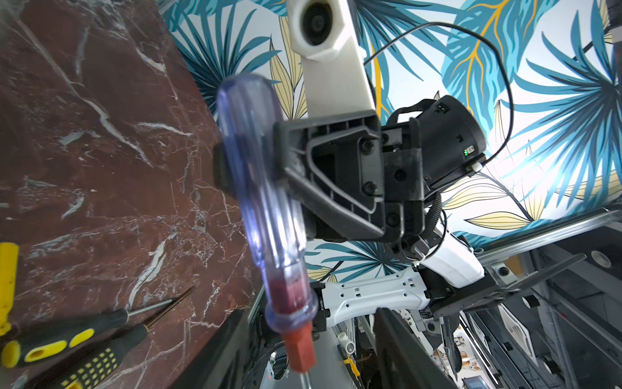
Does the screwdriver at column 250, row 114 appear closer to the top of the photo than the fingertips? yes
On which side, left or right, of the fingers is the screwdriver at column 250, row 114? left
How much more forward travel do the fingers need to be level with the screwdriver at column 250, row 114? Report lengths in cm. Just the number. 0.6
